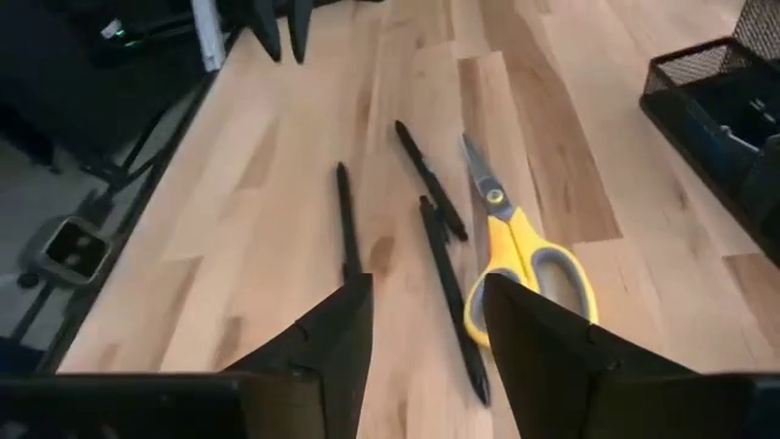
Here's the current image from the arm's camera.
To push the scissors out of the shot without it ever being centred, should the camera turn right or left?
left
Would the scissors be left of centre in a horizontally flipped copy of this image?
yes
